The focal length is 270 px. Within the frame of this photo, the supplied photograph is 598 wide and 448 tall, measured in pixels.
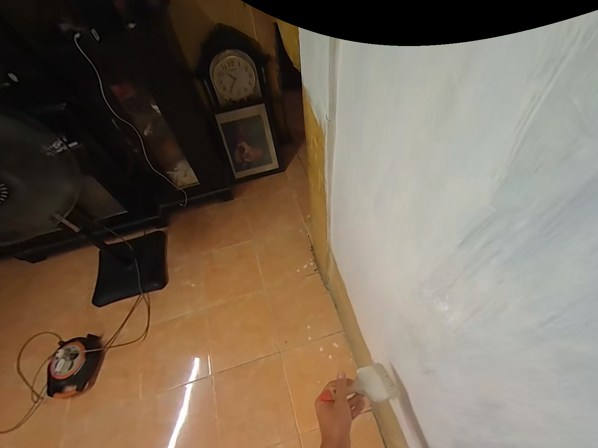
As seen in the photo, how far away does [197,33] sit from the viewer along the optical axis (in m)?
1.273

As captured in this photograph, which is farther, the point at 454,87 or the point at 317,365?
the point at 317,365

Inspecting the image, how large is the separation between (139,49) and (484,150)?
1362mm

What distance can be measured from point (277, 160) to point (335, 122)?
1204mm

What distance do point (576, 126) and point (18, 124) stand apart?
1088mm

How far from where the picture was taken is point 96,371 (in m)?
1.149

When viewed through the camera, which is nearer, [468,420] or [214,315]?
[468,420]

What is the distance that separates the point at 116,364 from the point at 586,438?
57.76 inches

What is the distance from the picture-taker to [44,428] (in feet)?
3.675

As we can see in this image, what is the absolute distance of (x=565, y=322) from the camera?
19.9cm

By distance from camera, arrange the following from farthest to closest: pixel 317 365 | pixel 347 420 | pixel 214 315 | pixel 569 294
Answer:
1. pixel 214 315
2. pixel 317 365
3. pixel 347 420
4. pixel 569 294

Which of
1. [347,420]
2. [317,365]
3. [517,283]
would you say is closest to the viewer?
[517,283]

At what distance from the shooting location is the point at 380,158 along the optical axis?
41.6 centimetres

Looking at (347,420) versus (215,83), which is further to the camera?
(215,83)

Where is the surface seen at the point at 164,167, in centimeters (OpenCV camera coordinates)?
(-70.7, -29.8, 141.6)

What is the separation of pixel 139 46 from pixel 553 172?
4.639 ft

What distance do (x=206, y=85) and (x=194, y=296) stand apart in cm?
110.0

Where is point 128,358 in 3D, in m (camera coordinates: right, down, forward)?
(-0.749, 0.591, 1.186)

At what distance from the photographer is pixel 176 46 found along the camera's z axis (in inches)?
49.10

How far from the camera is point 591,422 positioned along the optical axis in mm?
199

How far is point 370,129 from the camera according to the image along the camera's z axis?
1.399 feet

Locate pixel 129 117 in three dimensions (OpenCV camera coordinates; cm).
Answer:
(-72.6, -45.8, 115.7)

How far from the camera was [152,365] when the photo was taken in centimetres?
116.9
